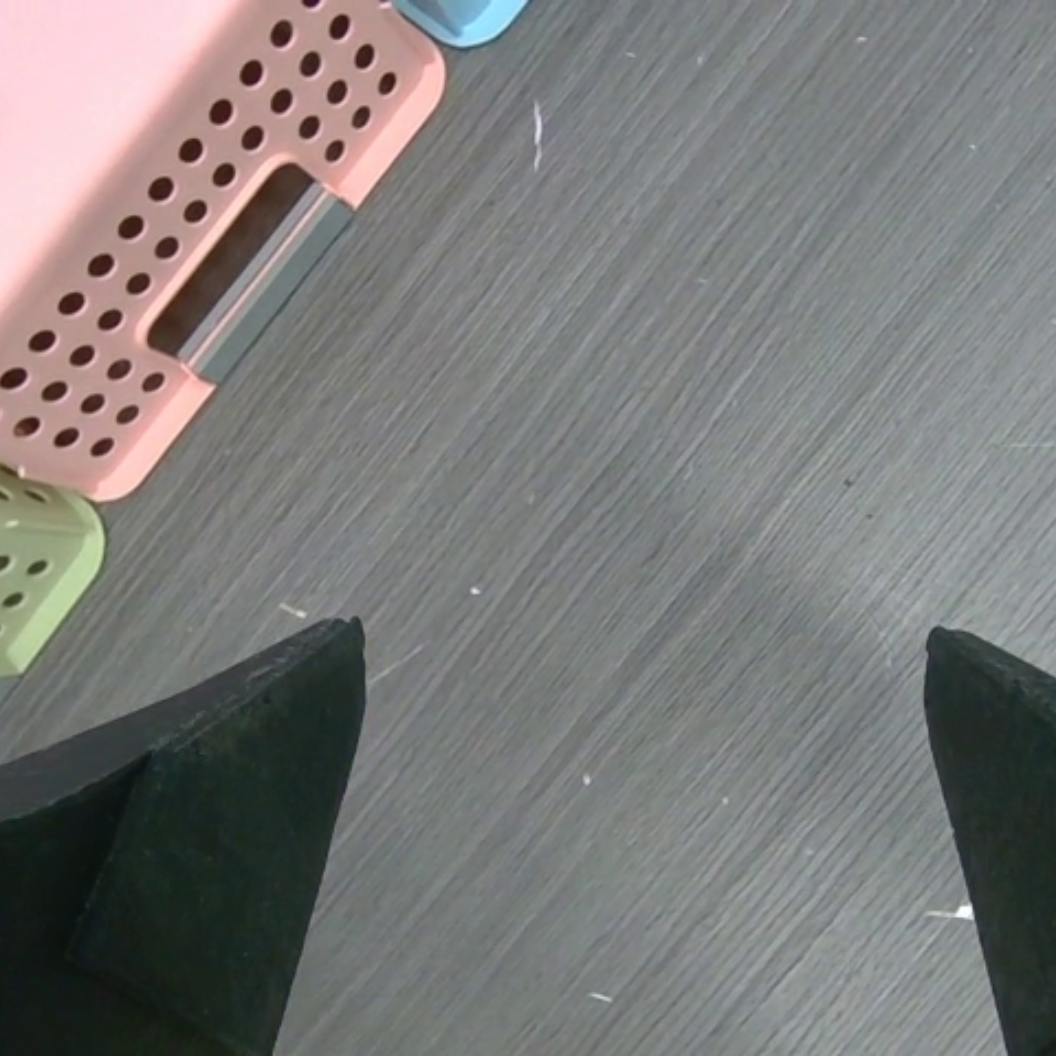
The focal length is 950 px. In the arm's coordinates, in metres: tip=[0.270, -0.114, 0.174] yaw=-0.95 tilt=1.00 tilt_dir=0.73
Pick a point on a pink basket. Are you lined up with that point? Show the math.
Pink basket: at (1, 163)
Going straight down, the gripper lands at: (739, 648)
Gap right in the image ~ -0.201 m
Gap up in the image ~ 0.137 m
Image right, in the arm's axes = (cos(yaw), sin(yaw)) = (cos(-0.95), sin(-0.95)) = (0.582, -0.813)
Image up, in the arm's axes = (-sin(yaw), cos(yaw)) = (0.813, 0.582)
Move = gap right * image right + gap up * image up = -0.201 * (0.582, -0.813) + 0.137 * (0.813, 0.582) = (-0.006, 0.243) m
New position = tip + move = (0.270, -0.114) + (-0.006, 0.243) = (0.264, 0.129) m
Distance to move = sqrt((-0.006)**2 + 0.243**2) = 0.243 m
Lined up (within 0.02 m)? 0.243 >= 0.02, so no
